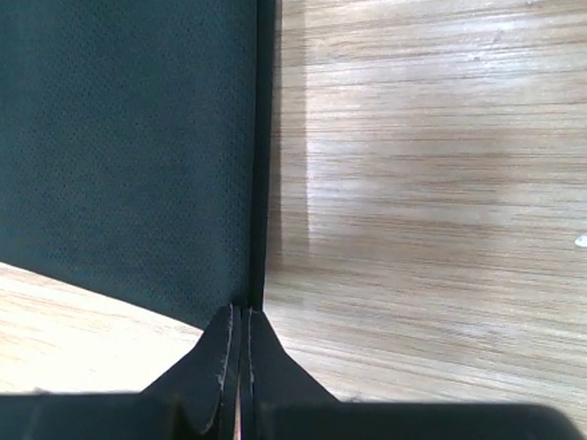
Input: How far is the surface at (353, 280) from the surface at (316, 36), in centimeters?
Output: 6.5 cm
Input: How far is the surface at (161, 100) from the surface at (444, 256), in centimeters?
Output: 8.5 cm
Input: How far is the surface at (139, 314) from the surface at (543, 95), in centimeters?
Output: 14.5 cm
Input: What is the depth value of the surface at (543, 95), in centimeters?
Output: Close to 11.6 cm.
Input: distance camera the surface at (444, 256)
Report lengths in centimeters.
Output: 13.5 cm.
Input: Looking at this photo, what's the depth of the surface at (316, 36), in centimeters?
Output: 13.3 cm from the camera.
